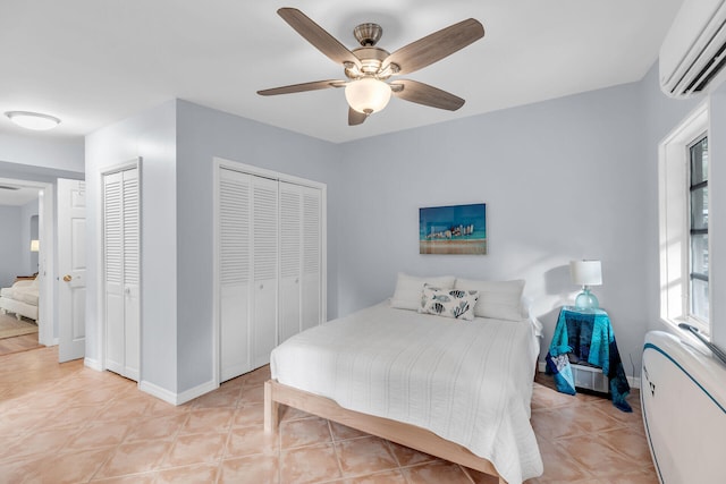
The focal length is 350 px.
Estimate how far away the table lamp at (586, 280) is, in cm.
282.2
